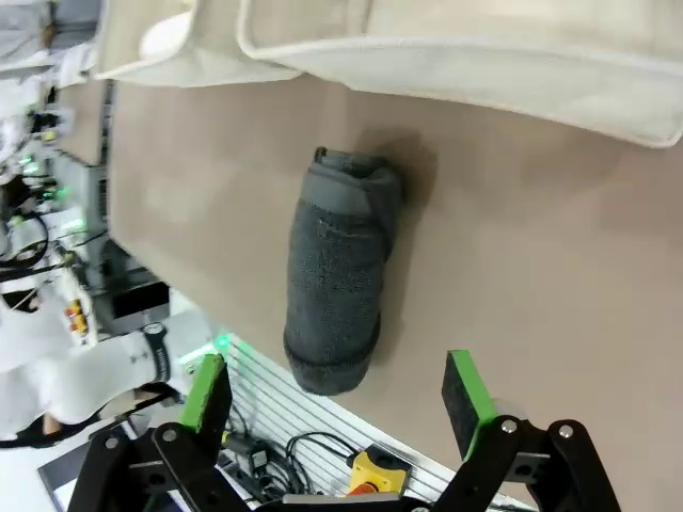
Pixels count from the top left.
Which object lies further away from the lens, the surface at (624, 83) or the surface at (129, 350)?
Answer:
The surface at (129, 350), it's more distant.
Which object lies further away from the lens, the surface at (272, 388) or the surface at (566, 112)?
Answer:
The surface at (272, 388), it's more distant.
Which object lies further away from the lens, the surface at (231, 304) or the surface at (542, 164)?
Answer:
The surface at (231, 304), it's more distant.
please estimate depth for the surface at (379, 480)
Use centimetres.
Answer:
51.2 centimetres or so.
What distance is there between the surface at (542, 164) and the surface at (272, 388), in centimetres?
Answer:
It's about 63.0 centimetres.
